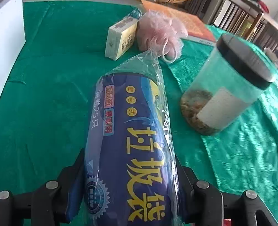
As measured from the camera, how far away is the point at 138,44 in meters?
0.282

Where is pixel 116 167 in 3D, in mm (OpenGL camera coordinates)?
(-11, -26, -80)

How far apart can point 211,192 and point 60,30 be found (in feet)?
1.051

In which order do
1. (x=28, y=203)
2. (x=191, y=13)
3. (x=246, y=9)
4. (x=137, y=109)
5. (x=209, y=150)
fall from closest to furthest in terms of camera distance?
(x=28, y=203) → (x=137, y=109) → (x=209, y=150) → (x=246, y=9) → (x=191, y=13)

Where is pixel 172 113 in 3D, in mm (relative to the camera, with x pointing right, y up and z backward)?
(43, 0, -219)

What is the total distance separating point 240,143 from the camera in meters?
0.225

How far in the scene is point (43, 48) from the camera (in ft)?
0.737

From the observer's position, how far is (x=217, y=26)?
2124 mm

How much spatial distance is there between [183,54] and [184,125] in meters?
0.172

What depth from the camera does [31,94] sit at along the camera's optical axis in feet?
0.567

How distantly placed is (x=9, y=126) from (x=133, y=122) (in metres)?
0.142

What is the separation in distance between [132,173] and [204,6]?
9.249ft

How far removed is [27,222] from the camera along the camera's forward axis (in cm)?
9.8

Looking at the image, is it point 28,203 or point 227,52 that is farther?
point 227,52

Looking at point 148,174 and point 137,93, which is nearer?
point 148,174

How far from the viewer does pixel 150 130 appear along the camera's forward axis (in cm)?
9.3

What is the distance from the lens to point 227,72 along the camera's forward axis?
155 millimetres

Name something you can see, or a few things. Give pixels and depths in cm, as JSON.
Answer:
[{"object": "pink bath pouf", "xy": [158, 31], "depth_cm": 24.5}, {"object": "green tablecloth", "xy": [46, 89], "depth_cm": 18.3}, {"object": "black lid", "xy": [246, 61], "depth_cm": 12.9}, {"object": "pale tissue pack", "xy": [120, 39], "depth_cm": 22.1}]
